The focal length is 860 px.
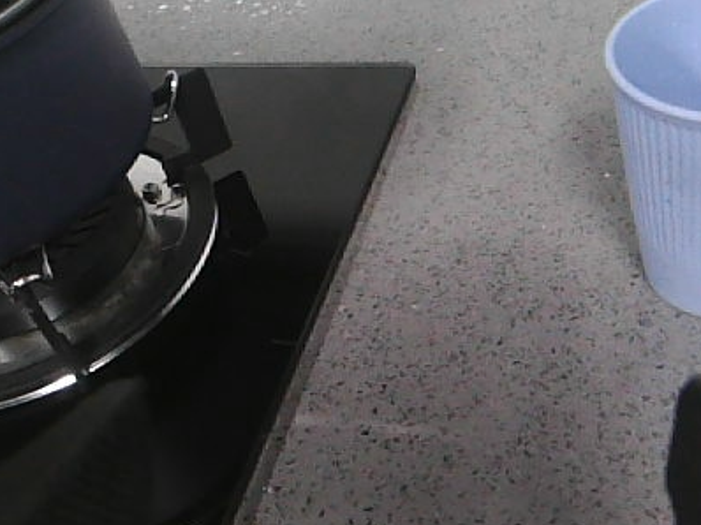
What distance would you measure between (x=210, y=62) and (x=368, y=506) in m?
0.316

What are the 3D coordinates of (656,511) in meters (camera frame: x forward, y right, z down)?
(0.279, 0.099, 0.080)

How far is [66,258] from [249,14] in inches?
10.36

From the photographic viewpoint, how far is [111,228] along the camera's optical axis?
0.388 meters

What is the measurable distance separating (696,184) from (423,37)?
10.95 inches

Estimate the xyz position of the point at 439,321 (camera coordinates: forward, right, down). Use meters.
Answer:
(0.355, 0.037, 0.024)

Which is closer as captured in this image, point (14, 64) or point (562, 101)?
point (14, 64)

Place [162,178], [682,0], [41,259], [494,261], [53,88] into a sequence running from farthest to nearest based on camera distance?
[162,178] → [494,261] → [41,259] → [53,88] → [682,0]

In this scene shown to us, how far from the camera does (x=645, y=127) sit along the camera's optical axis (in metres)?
0.260

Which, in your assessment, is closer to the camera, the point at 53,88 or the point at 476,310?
the point at 53,88

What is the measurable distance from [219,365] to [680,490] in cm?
26.5

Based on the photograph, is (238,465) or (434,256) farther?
(434,256)

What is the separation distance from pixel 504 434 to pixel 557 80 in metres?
0.218

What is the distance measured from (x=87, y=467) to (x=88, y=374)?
28.4 cm

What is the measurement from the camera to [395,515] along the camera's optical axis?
30.1cm

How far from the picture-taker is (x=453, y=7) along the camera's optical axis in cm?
52.1

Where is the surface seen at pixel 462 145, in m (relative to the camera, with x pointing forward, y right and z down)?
(0.431, 0.057, -0.059)

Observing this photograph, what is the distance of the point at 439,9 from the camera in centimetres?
52.5

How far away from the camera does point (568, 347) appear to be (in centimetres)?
33.0

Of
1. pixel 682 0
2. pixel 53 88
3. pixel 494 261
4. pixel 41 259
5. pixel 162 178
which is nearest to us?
pixel 682 0

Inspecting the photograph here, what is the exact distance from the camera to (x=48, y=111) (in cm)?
31.7

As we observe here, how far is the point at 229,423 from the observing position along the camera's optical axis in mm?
337

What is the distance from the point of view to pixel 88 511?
0.097 m
